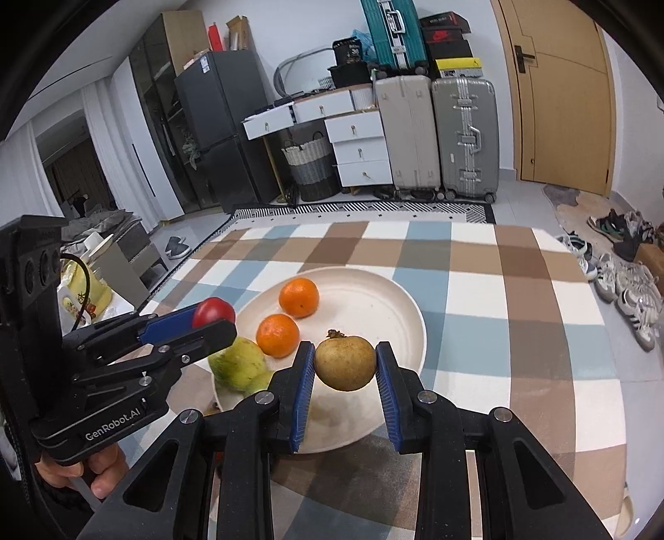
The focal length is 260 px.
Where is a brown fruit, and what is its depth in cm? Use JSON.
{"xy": [345, 364], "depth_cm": 10.3}
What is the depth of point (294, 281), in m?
0.252
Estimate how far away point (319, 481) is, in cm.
14.3
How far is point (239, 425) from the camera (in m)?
0.063
